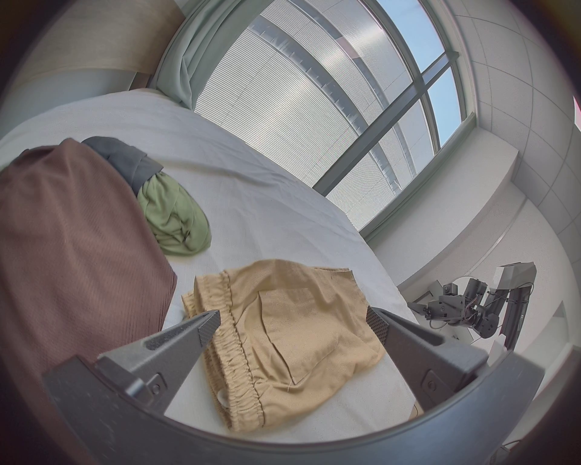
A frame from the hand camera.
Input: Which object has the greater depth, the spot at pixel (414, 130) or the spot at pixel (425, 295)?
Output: the spot at pixel (425, 295)
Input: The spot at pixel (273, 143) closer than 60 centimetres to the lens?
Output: no
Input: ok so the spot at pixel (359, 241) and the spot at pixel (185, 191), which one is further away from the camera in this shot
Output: the spot at pixel (359, 241)
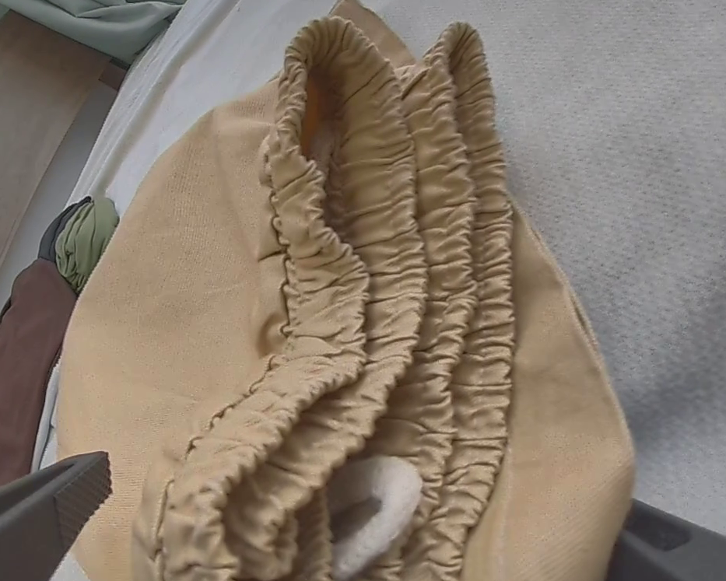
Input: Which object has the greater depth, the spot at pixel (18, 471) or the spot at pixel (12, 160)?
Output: the spot at pixel (12, 160)
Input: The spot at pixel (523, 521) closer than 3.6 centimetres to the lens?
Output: no
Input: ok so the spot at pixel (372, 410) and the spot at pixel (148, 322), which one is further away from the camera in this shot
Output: the spot at pixel (148, 322)
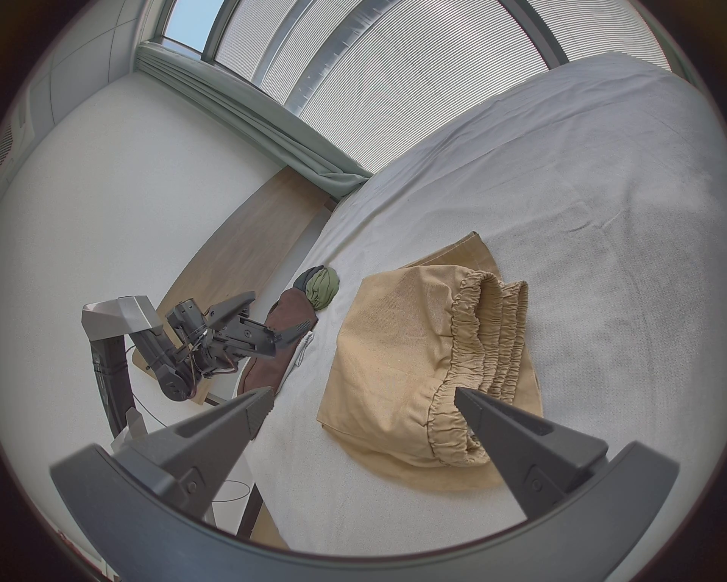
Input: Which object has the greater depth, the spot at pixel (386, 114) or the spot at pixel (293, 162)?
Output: the spot at pixel (293, 162)
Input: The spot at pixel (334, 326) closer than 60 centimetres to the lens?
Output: yes
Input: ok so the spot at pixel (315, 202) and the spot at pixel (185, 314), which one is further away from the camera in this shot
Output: the spot at pixel (315, 202)
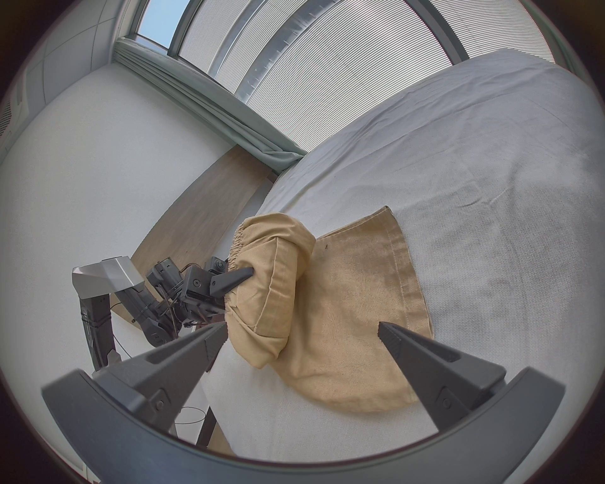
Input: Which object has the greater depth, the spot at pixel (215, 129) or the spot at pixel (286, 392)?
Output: the spot at pixel (215, 129)
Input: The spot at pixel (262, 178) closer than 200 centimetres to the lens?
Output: yes
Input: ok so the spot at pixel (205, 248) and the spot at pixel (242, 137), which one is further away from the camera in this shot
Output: the spot at pixel (242, 137)
